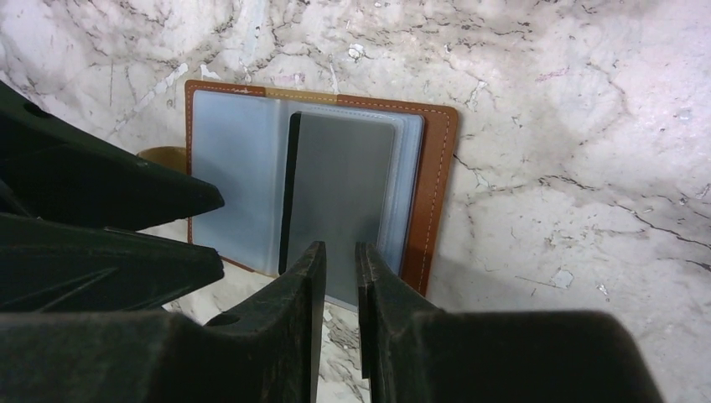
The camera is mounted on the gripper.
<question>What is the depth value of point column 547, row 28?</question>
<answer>roughly 0.130 m</answer>
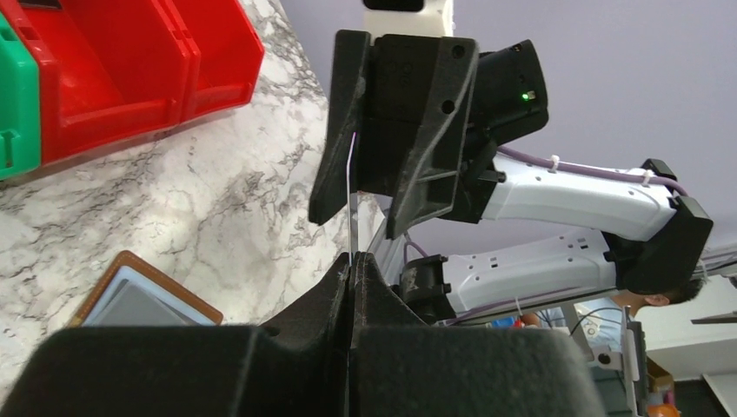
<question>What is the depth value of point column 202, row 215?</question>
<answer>roughly 0.363 m</answer>
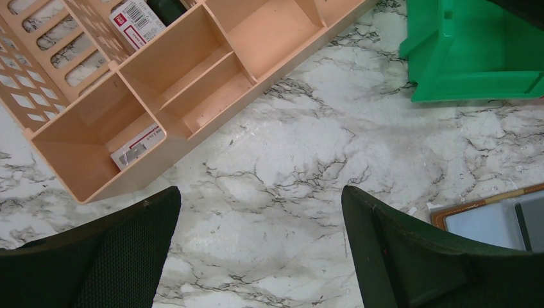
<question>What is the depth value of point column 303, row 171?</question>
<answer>roughly 0.289 m</answer>
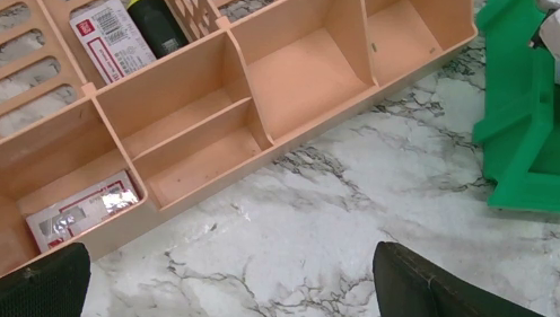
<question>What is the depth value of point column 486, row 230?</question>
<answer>roughly 0.352 m</answer>
